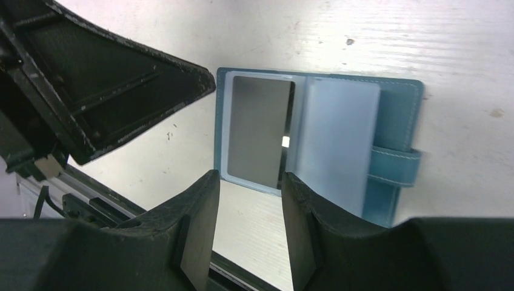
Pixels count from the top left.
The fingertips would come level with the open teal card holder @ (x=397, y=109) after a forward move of 3.8 centimeters.
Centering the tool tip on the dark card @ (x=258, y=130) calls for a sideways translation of 0.6 centimeters right.
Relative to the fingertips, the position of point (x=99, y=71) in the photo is higher.
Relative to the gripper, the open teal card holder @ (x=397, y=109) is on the right.
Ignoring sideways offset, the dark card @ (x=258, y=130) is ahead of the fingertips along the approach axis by 6.5 centimeters.
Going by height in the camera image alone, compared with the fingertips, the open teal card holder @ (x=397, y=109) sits higher.
